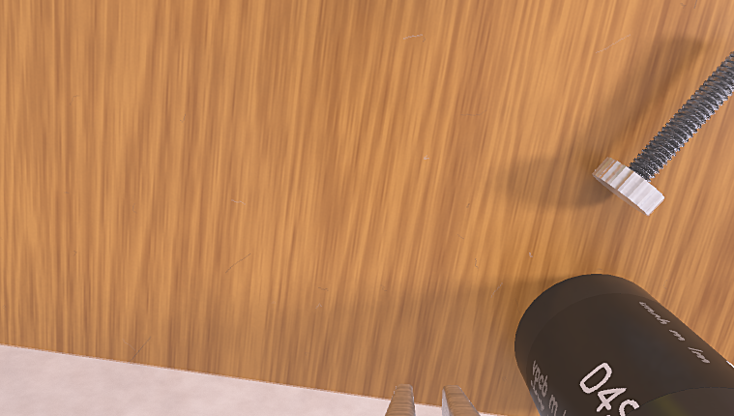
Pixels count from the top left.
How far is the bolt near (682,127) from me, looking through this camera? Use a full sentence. From where the picture was taken, the bolt near (682,127) is about 14.8 cm away.
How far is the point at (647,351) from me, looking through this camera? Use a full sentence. From where the picture was taken, the point at (647,351) is about 12.9 cm away.
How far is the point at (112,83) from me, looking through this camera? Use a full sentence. From where the picture was taken, the point at (112,83) is about 15.9 cm away.
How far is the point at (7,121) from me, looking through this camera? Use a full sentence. From where the picture was taken, the point at (7,121) is about 16.3 cm away.
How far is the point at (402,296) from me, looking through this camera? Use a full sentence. From where the picture was taken, the point at (402,296) is about 17.6 cm away.
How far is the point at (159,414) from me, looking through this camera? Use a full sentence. From where the picture was taken, the point at (159,414) is about 64.6 cm away.
